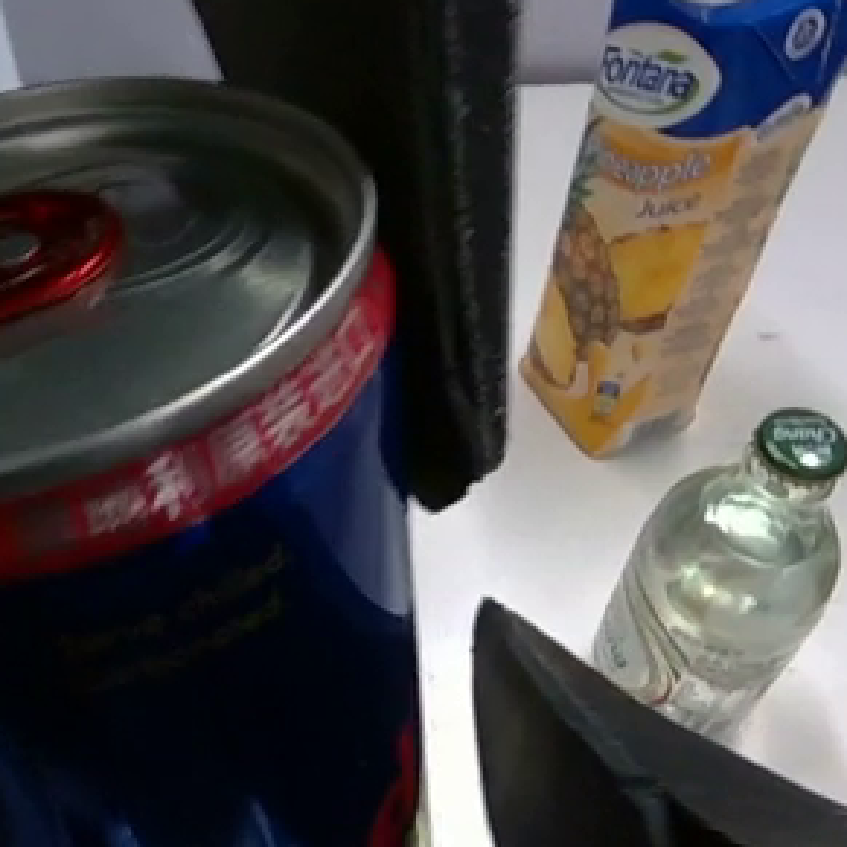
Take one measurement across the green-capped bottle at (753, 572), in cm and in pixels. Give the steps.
Real size: about 6.3 cm
Edge pixels: (655, 506), (819, 616)
Size in the image = sqrt((819 - 655)^2 + (616 - 506)^2) = 197 px
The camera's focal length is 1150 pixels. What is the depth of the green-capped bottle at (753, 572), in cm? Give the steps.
Distance from the camera = focal length * real size / size in the image = 1150 * 6.3 / 197 = 36.8 cm
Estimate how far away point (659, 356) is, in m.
0.498
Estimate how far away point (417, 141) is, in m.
0.080
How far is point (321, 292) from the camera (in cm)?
7.1
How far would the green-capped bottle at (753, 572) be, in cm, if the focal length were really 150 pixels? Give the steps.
Distance from the camera = focal length * real size / size in the image = 150 * 6.3 / 197 = 4.8 cm
